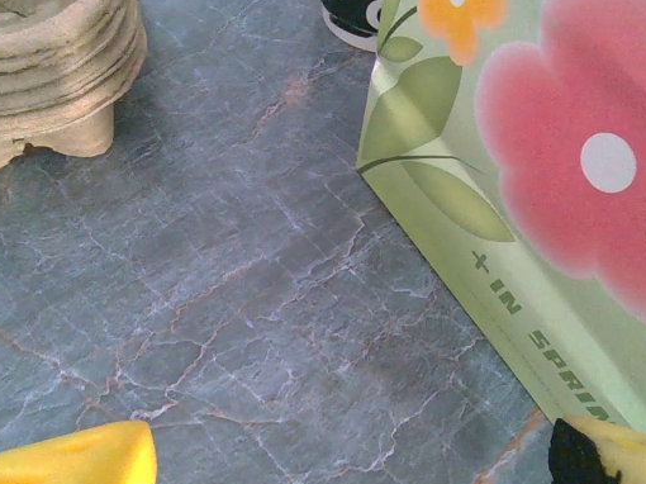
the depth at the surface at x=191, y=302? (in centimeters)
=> 17.6
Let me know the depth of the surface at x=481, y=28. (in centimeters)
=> 11.2
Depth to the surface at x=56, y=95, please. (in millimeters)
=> 149
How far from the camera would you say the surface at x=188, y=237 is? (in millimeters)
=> 189
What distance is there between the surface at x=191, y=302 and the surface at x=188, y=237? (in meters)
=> 0.027
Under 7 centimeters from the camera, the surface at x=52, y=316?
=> No
